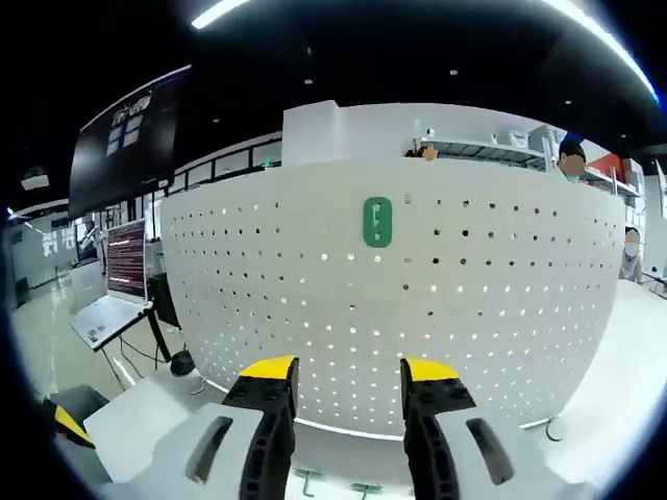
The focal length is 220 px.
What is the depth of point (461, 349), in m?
0.191
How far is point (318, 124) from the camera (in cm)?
241.3
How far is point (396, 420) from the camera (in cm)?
23.2
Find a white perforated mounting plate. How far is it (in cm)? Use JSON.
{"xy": [500, 302], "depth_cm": 17.1}
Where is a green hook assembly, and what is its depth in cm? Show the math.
Pixel: (377, 222)
Opposite edges: (377, 196), (377, 247)
Apparent size = 247 - 196 = 51 px
Physical size ≈ 4.4 cm
Depth = focal length * physical size / apparent size = 220 * 4.4 / 51 = 19.0 cm
